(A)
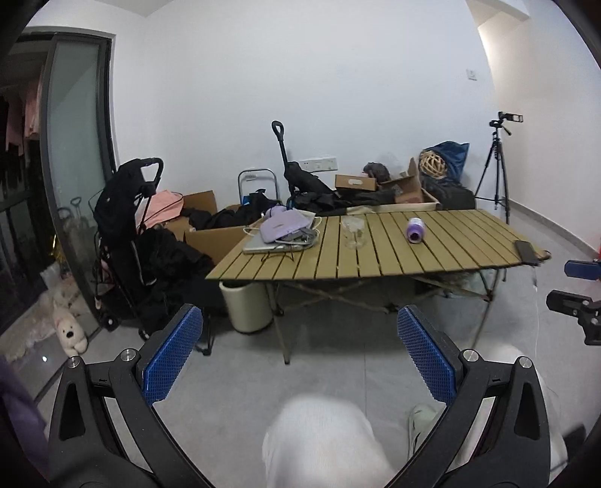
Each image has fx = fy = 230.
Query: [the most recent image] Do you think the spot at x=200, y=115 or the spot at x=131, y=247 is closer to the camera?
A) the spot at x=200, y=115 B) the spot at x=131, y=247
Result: B) the spot at x=131, y=247
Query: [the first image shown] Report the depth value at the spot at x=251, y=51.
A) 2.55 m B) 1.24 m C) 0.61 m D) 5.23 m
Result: B) 1.24 m
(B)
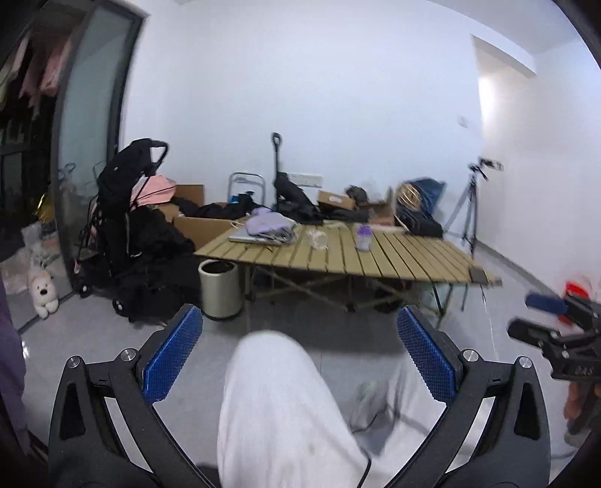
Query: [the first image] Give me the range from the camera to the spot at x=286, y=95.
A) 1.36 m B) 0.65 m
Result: A) 1.36 m
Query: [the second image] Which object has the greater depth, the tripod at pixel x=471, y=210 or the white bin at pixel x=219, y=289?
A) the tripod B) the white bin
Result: A) the tripod
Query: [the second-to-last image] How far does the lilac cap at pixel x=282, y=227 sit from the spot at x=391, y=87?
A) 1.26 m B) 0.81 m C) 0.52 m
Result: A) 1.26 m
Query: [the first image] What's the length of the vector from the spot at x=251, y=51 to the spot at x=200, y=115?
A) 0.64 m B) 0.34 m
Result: A) 0.64 m
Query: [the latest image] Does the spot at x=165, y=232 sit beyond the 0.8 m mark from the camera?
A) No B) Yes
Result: B) Yes
